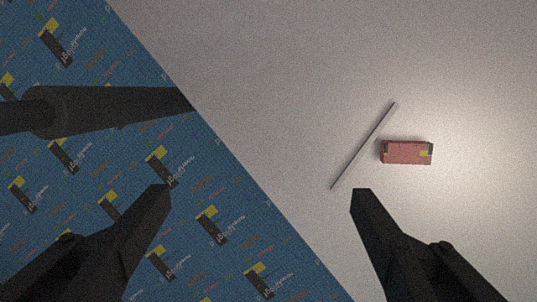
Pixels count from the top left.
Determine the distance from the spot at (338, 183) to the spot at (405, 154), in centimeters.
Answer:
10.2 centimeters
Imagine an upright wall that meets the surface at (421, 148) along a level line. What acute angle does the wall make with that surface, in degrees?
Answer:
89°
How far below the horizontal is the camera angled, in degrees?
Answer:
75°
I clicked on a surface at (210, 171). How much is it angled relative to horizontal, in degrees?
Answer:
0°
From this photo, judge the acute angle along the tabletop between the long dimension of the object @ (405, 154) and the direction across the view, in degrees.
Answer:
0°
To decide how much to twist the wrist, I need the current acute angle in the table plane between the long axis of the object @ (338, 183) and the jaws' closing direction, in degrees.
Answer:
59°
